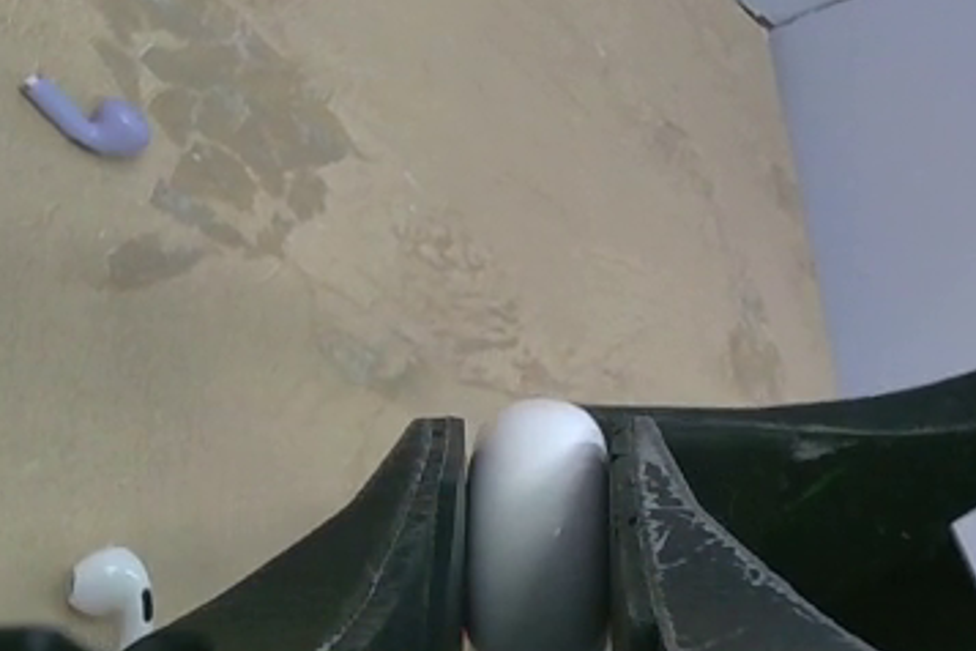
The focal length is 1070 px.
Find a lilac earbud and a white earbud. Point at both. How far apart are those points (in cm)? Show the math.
Lilac earbud: at (113, 129), depth ≈ 27.6 cm
White earbud: at (107, 583), depth ≈ 24.1 cm
Difference across the image ≈ 10.9 cm
Depth difference = 27.6 - 24.1 = 3.5 cm
Straight-line distance = sqrt(difference across the image^2 + depth difference^2) = sqrt(10.9^2 + 3.5^2) = 11.4 cm
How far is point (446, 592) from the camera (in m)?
0.085
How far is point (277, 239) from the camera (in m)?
0.329
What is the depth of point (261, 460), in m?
0.301
